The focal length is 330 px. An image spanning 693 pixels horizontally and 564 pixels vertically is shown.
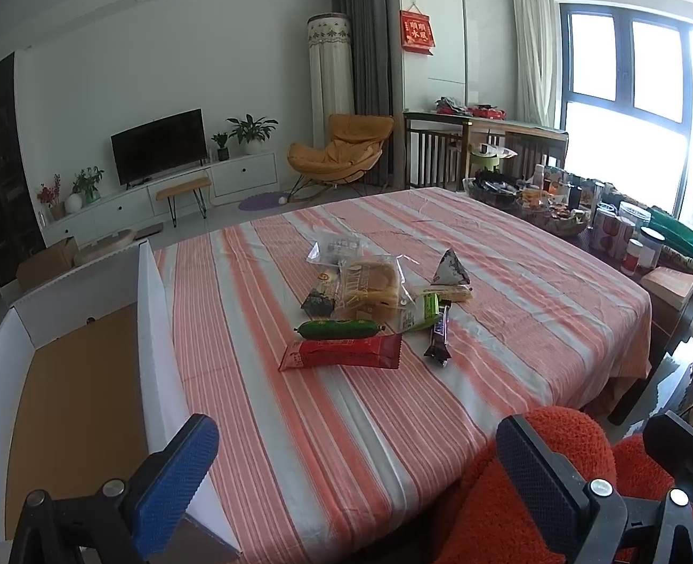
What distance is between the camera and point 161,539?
5.4 centimetres

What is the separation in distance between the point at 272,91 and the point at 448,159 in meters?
1.75

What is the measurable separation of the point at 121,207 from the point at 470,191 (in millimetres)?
2713

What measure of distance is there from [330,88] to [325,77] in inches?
5.03

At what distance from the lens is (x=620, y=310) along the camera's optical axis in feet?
1.32

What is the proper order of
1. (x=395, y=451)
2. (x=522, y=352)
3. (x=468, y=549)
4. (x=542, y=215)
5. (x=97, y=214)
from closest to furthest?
(x=468, y=549) < (x=395, y=451) < (x=522, y=352) < (x=542, y=215) < (x=97, y=214)

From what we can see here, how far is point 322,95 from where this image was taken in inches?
103.92

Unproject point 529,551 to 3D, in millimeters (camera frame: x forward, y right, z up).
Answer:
(127, 114, -163)

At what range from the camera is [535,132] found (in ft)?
7.19

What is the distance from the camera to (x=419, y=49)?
6.977 ft

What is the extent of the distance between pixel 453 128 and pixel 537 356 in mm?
2267

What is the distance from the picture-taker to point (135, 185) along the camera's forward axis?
2425 millimetres

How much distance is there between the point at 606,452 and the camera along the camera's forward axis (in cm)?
17.5

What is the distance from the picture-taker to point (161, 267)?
60.6 centimetres

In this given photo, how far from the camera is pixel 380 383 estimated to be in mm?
324

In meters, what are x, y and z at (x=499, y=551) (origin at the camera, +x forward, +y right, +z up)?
(0.139, 0.098, -0.169)

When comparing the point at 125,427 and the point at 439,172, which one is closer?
the point at 125,427

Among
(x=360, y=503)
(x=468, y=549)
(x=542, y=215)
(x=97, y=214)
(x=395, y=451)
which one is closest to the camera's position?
(x=468, y=549)

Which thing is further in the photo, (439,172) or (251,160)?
(251,160)

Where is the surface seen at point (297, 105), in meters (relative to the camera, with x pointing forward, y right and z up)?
(2.823, -0.476, 1.709)

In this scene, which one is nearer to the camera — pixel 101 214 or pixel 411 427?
pixel 411 427

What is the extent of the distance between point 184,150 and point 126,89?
2.876ft

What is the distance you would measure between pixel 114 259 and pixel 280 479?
0.43 m
